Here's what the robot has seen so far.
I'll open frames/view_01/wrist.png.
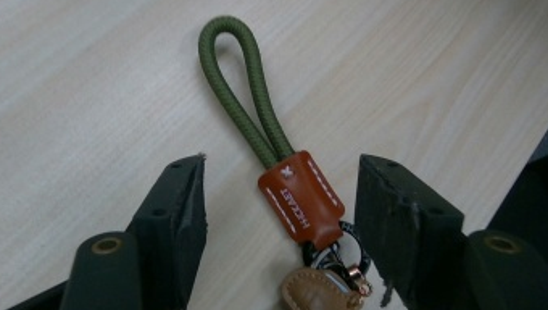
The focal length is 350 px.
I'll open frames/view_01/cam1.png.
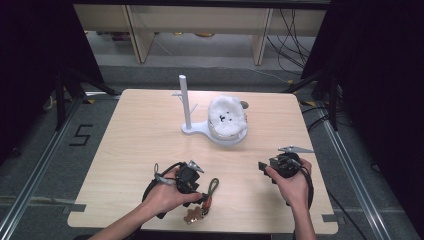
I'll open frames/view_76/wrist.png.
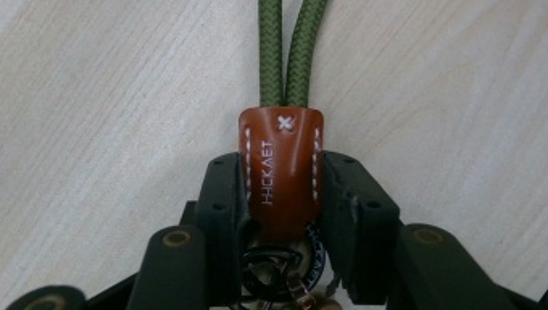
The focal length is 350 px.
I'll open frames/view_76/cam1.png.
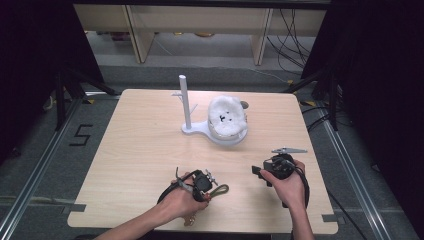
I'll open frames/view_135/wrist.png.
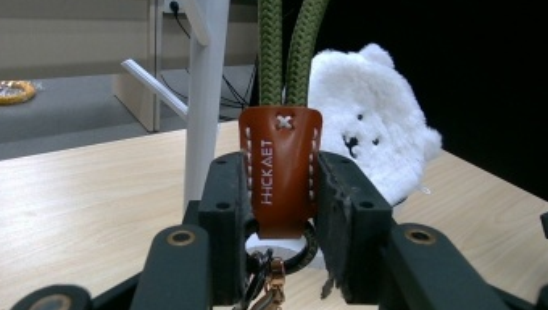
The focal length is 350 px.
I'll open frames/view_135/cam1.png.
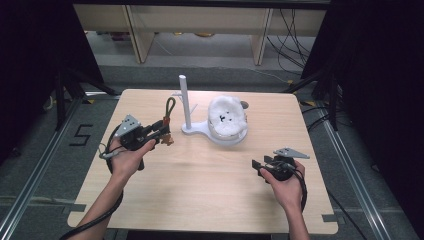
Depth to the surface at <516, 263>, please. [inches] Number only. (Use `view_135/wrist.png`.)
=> 14.7
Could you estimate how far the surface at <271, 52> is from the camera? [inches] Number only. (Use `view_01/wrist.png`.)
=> 6.5
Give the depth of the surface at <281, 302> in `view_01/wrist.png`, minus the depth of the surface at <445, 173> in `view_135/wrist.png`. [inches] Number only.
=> -14.8
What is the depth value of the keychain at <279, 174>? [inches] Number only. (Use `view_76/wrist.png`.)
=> 3.4
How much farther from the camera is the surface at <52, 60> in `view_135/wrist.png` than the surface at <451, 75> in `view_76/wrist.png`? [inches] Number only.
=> 44.6
